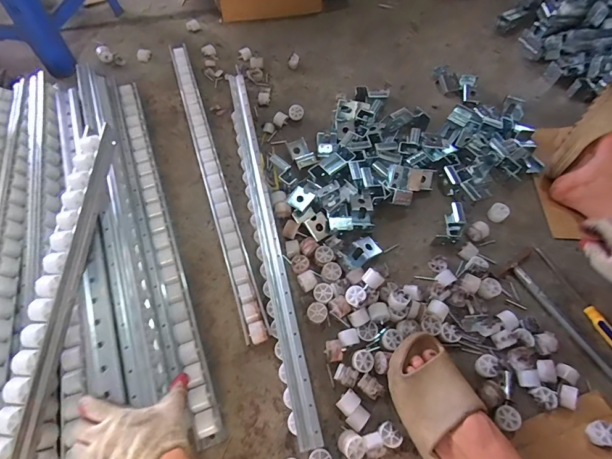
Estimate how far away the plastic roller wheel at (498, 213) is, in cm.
75.0
